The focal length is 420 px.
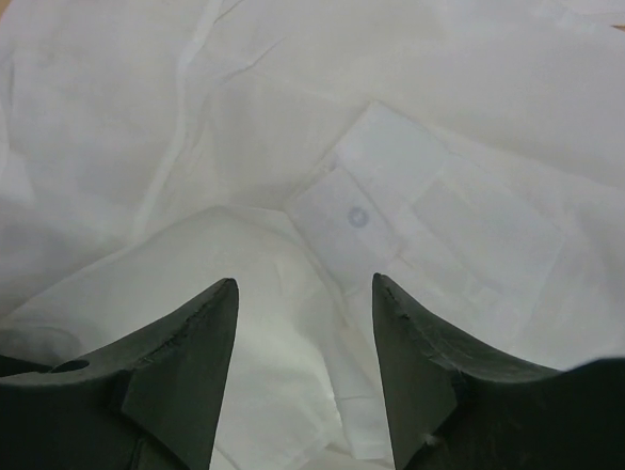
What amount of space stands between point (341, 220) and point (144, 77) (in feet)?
0.473

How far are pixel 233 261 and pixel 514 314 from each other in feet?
0.580

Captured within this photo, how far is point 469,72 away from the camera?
239 mm

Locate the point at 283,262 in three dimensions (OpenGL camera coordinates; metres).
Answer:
(-0.018, -0.017, -0.263)

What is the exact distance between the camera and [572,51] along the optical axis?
0.233 m

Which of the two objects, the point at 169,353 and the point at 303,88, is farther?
the point at 303,88

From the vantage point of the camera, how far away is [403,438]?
0.097 metres

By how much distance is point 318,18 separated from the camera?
0.241 meters

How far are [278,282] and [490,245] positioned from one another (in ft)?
0.429

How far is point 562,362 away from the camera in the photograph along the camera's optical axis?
0.843 feet

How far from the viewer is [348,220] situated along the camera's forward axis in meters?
0.257

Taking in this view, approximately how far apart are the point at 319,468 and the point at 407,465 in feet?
0.672

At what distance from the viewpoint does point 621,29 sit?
0.230 metres

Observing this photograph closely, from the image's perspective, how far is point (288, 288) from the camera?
26.4 centimetres

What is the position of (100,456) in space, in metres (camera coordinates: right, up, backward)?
(-0.031, -0.032, -0.061)

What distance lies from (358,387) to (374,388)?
10 mm

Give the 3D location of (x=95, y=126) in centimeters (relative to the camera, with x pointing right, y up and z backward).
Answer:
(-13.3, 6.6, -25.7)

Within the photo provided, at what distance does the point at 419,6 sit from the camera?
23.7 cm

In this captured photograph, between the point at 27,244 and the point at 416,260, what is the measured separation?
0.249 meters

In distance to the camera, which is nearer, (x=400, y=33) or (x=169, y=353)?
(x=169, y=353)
